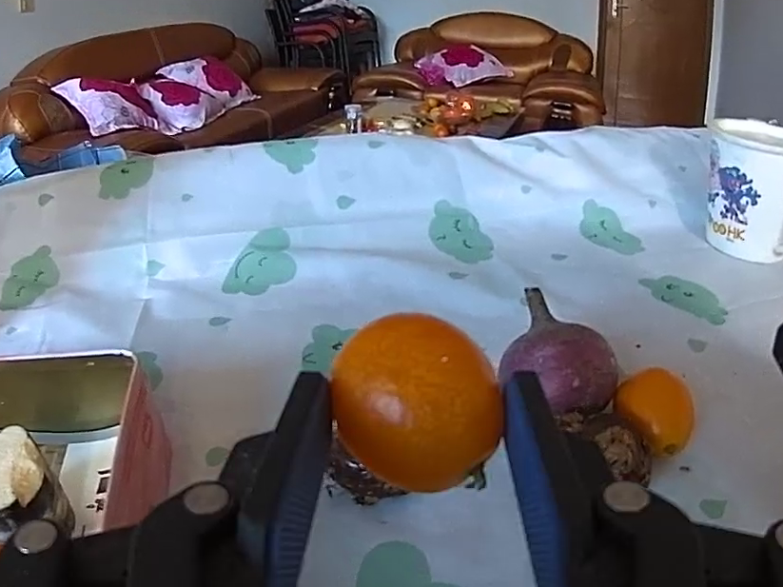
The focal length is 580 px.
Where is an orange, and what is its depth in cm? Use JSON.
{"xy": [414, 390], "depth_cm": 11.0}
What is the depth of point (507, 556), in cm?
18.0
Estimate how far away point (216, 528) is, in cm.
7.1
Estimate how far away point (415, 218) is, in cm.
43.5
